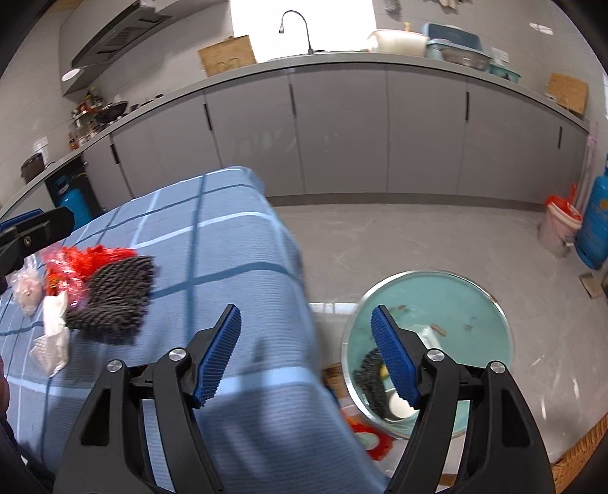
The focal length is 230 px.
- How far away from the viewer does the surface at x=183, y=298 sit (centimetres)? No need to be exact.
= 18
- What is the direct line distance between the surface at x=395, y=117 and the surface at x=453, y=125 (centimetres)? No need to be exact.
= 30
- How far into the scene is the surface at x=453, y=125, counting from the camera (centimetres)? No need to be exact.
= 83
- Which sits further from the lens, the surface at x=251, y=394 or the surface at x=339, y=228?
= surface at x=339, y=228
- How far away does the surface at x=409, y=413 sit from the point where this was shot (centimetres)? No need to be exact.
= 26
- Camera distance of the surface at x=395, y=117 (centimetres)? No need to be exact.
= 88
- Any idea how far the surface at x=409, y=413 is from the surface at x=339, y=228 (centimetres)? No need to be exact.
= 89
